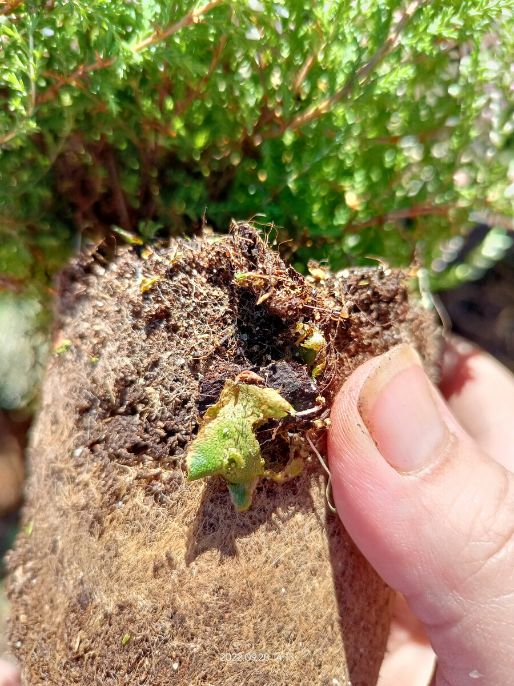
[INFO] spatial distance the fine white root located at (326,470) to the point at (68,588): 39 mm.
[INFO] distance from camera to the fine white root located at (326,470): 78 mm.
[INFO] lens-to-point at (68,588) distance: 72 mm.
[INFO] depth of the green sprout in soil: 68 mm.
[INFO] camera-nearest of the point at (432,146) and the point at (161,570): The point at (161,570).
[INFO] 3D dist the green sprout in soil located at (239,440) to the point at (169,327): 20 mm.
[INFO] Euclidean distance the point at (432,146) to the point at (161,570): 87 mm.
